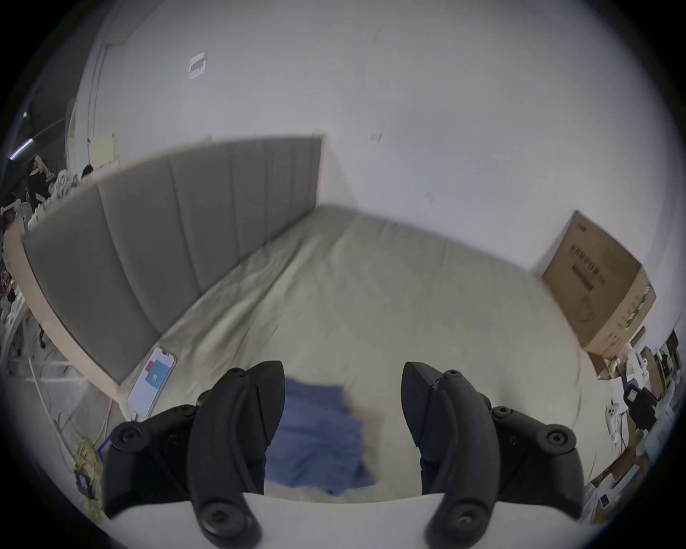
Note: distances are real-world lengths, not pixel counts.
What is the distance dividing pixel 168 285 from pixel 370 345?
47.6 cm

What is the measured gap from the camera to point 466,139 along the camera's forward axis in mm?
708

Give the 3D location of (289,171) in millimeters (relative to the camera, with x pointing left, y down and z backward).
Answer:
(204, -399, -696)

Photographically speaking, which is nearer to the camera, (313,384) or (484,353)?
(313,384)

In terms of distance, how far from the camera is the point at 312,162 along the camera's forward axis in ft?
2.79

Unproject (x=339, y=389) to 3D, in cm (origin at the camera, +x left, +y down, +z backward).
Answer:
(0.7, 21.3, -34.3)

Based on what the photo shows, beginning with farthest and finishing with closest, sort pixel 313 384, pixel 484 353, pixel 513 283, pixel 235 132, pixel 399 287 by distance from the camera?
pixel 235 132 > pixel 513 283 > pixel 399 287 > pixel 484 353 > pixel 313 384

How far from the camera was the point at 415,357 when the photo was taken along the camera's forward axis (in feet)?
1.37

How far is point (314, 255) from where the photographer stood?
667mm

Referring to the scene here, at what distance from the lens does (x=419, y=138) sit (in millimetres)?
787

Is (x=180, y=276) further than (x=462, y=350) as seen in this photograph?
No

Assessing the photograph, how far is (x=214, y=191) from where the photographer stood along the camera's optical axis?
1.311 ft

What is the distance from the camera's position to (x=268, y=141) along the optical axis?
20.42 inches

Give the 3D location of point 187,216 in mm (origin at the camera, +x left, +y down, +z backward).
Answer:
(341, -129, -349)

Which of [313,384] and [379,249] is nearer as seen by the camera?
[313,384]

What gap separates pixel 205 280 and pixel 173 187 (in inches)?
10.29

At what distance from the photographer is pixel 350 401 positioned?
1.067 feet

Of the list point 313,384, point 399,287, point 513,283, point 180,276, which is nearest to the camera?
point 313,384

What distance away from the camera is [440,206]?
945mm

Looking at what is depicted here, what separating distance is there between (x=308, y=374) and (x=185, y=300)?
0.35 metres

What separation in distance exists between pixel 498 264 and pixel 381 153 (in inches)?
32.91

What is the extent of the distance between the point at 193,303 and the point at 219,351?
17.4 cm

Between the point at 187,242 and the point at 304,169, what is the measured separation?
23.86 inches
